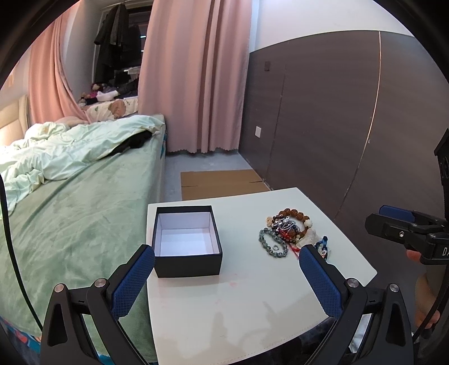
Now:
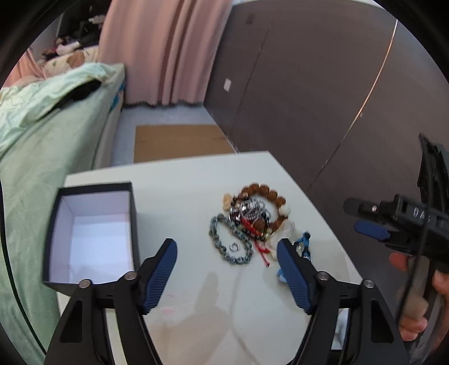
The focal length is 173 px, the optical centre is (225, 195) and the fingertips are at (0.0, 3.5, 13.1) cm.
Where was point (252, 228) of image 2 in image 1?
[287, 236]
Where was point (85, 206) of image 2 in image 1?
[173, 221]
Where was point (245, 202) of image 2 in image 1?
[281, 219]
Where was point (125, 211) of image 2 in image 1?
[202, 226]
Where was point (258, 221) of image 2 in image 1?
[291, 231]
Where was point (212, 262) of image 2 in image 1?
[262, 256]
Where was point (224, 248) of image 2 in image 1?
[269, 247]
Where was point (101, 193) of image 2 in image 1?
[188, 212]
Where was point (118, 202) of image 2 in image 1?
[200, 219]
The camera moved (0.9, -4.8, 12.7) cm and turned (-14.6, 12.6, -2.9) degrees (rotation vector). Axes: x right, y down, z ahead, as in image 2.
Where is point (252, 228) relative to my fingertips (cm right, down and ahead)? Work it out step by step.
Match in image 1: (287, 236)
Lens distortion: too large to triangulate
Depth by eye ≈ 23.2 cm
Right of the camera ≈ 3.7 cm
Down from the camera ≈ 4.6 cm
From the fingertips = (right, down, depth) − fingertips = (3.7, 4.6, 23.2) − (0.0, 3.5, 13.1) = (3.7, 1.1, 10.1) cm
Between the fingers? no
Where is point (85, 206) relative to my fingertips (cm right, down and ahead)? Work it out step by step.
Match in image 1: (173, 221)
Lens distortion: too large to triangulate
Depth by eye ≈ 15.4 cm
Right of the camera ≈ -16.6 cm
Down from the camera ≈ 1.3 cm
From the fingertips = (right, down, depth) − fingertips = (-16.6, 1.3, 15.4) − (0.0, 3.5, 13.1) = (-16.6, -2.2, 2.3) cm
Between the fingers? no
